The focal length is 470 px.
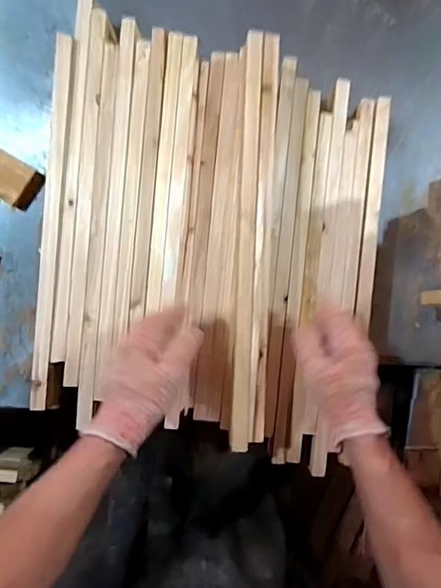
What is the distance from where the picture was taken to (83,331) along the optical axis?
2.041 feet

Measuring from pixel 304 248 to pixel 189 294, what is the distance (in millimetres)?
165

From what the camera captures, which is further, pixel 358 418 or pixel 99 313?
pixel 99 313

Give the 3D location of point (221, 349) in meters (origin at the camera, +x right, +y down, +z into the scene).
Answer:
(0.005, 0.075, 0.617)

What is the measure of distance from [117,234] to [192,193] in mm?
111

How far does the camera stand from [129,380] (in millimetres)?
485

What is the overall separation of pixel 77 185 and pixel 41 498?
0.378 metres

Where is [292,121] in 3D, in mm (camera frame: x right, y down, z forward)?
(100, -229, 631)

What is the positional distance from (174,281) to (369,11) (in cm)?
49.7

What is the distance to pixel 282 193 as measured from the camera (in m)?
0.628

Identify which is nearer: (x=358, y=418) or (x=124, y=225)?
(x=358, y=418)

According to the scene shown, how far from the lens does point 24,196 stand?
26.49 inches

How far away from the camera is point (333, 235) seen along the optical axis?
62.4cm

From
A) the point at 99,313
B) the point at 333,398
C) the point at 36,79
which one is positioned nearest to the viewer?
the point at 333,398

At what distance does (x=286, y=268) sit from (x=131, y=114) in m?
0.284

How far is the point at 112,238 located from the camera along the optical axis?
630 mm

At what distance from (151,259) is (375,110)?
365mm

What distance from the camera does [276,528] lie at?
614 mm

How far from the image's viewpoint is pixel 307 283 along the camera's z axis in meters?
0.622

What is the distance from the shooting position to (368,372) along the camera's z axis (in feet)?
1.656

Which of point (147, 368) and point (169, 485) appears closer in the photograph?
point (147, 368)

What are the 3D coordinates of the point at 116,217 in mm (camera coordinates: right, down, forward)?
(-129, -96, 630)

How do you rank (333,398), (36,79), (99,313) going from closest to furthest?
(333,398) → (99,313) → (36,79)
